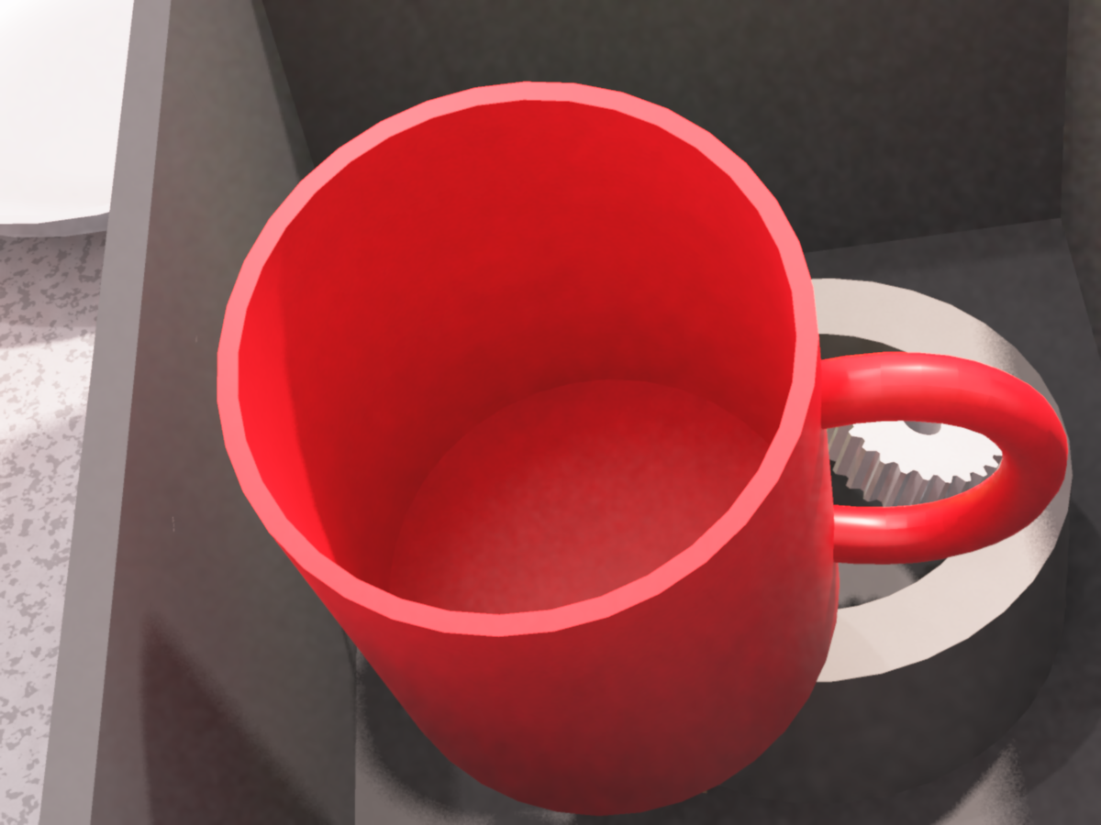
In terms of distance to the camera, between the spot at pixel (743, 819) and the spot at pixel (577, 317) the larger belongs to the spot at pixel (743, 819).
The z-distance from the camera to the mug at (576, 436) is 0.418m.
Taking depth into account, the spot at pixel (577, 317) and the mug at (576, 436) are 0.030m apart.
